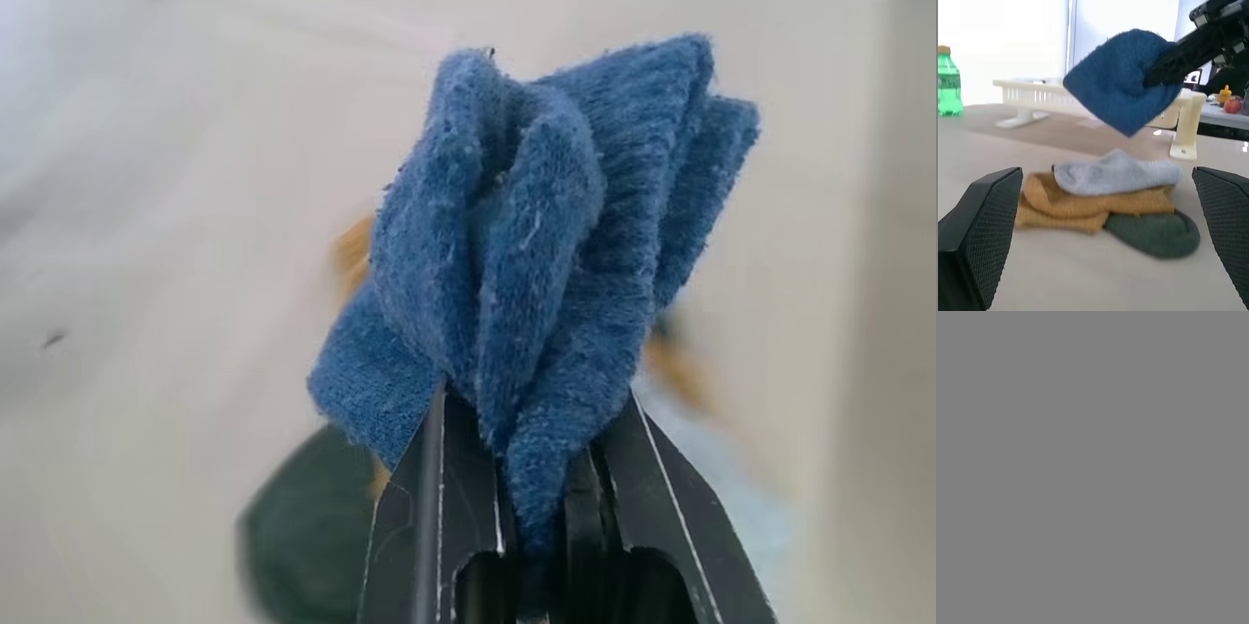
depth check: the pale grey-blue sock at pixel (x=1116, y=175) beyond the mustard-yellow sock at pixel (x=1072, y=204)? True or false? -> True.
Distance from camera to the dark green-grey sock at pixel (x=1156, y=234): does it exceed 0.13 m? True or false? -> True.
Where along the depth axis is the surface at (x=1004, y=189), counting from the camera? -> 0.082 m.
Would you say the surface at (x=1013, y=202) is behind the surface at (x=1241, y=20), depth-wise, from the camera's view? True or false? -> False.
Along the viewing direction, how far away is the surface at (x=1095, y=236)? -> 0.224 m.
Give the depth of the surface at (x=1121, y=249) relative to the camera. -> 0.209 m.
